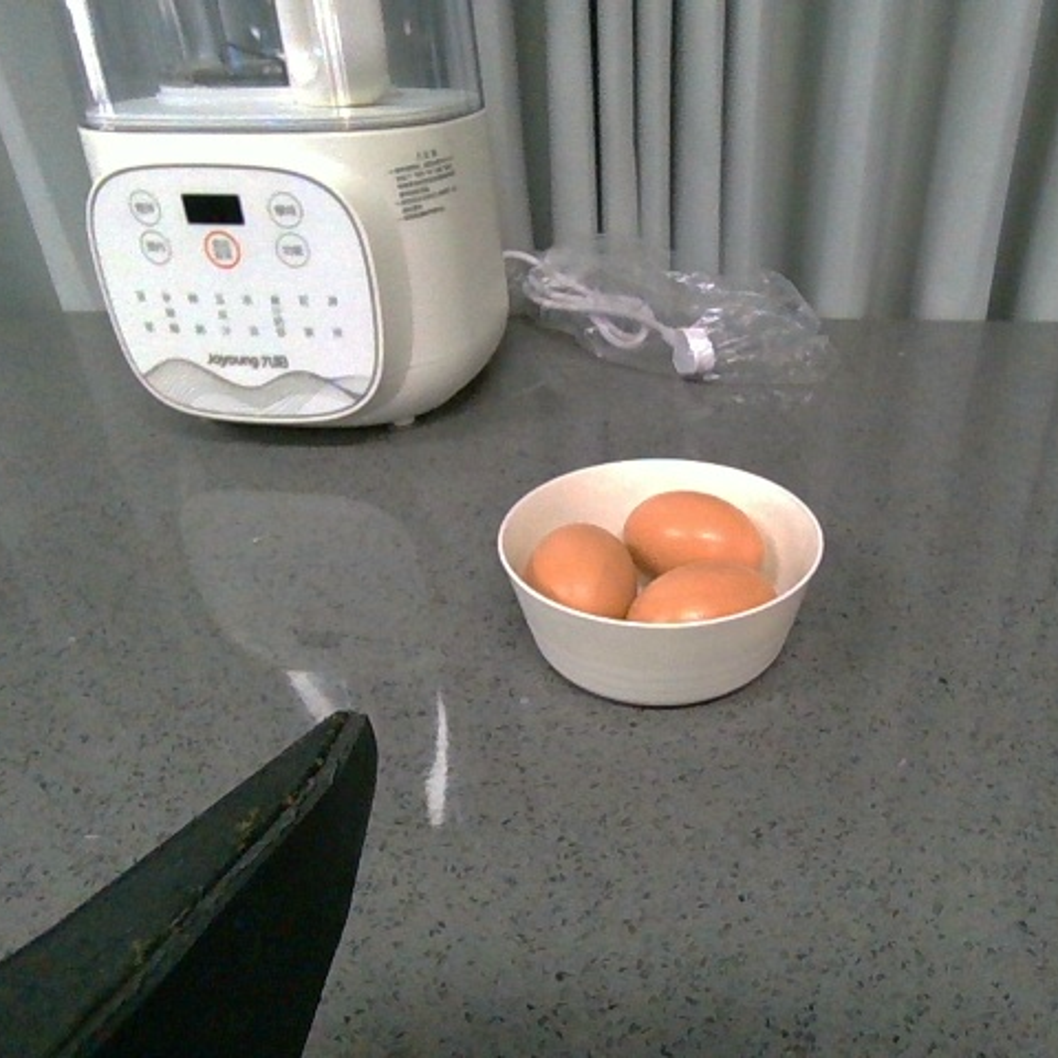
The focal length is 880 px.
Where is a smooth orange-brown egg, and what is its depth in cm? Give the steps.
Location: (697, 589)
Edges: (635, 600), (766, 581)
Size in pixels = sqrt((766 - 635)^2 + (600 - 581)^2) = 132 px
True size: about 4.6 cm
Distance from the camera = focal length * true size / size in pixels = 880 * 4.6 / 132 = 30.7 cm
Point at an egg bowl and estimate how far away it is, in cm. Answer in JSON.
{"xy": [633, 662], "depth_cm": 28.4}
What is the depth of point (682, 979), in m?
0.22
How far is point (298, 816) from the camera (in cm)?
8.0
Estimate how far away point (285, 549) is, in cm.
39.9
